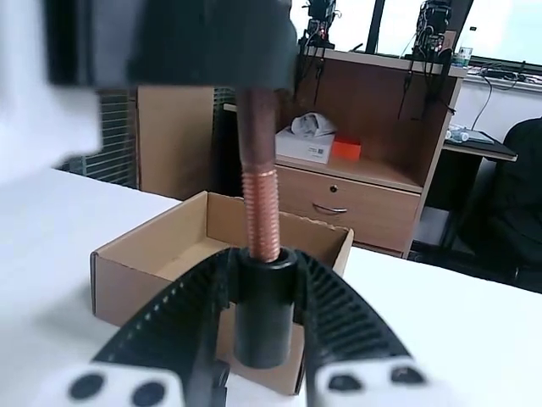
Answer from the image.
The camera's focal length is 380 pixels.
Input: What is the distance between the surface at (376, 248) and the surface at (307, 289), measured point to point? No need to be exact.
Output: 1.1 meters.
Input: How much farther off is the surface at (517, 251) than the sleeve at pixel (264, 314)? No need to be exact.
Output: 1.3 meters.
Input: Camera-to-surface at (342, 66) range? No need to be exact.
Output: 1.3 meters.
Input: Out of the surface at (483, 92) and the surface at (376, 248), which one is the farther away?
Output: The surface at (483, 92).
Input: Of the surface at (69, 183) and the surface at (449, 195), which one is farther from the camera?
Output: The surface at (449, 195).
Input: Along the viewing direction, how far away is the surface at (307, 289)? No need to be exact.
Output: 0.1 meters.
